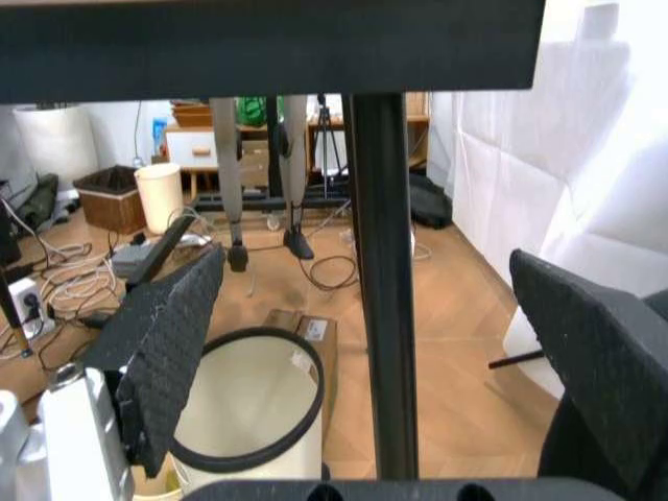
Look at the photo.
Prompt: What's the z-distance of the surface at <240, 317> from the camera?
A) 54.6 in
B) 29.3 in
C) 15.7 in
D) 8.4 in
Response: A

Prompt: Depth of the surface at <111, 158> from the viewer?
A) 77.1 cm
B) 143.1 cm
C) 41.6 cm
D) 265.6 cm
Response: D

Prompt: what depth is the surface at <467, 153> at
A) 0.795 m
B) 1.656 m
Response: B

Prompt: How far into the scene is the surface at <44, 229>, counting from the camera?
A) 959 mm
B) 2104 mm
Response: B

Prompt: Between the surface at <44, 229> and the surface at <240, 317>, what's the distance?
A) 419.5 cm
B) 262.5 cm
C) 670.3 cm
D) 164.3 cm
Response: D

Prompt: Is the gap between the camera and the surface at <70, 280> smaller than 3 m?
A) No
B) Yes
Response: B

